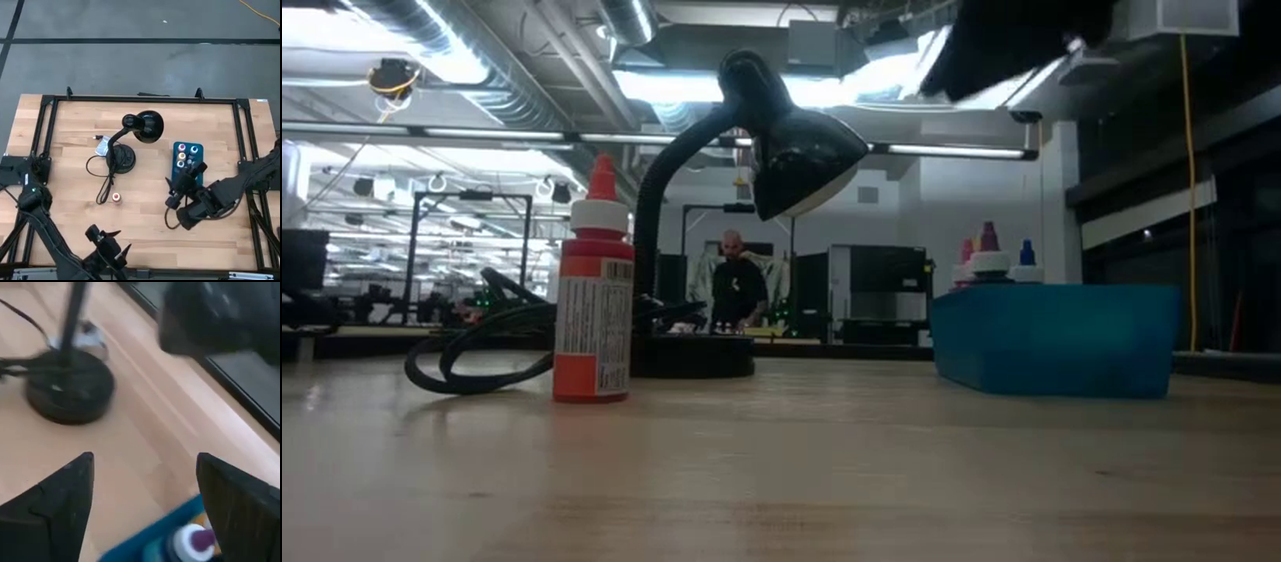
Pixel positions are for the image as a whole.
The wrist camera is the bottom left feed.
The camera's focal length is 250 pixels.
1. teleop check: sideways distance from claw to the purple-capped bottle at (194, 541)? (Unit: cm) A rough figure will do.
4cm right to line up with the purple-capped bottle at (194, 541).
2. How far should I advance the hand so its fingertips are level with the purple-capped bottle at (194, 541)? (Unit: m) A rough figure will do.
It's 0.05m.
